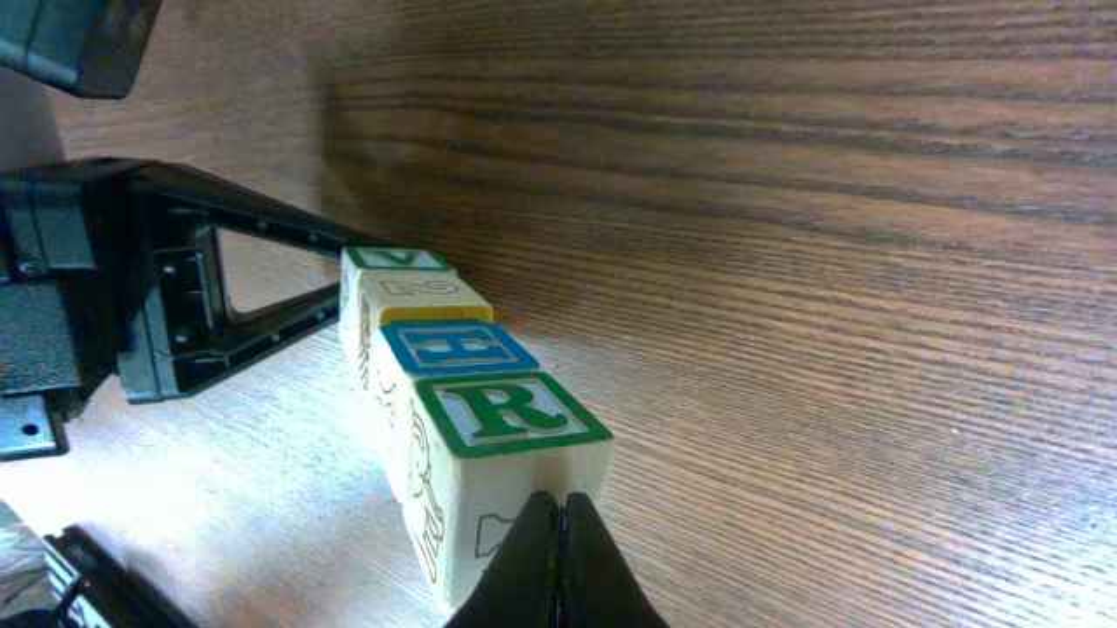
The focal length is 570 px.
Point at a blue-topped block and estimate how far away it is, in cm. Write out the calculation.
Location: (447, 348)
Endpoints: (394, 350), (521, 345)
Apparent span = √((521 − 394)² + (350 − 345)²) = 127 px
Physical span ≈ 2.8 cm
Depth = focal length × physical span ÷ apparent span = 570 × 2.8 ÷ 127 = 12.6 cm
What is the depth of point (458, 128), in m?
0.18
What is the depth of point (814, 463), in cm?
13.8
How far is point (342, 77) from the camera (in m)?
0.21
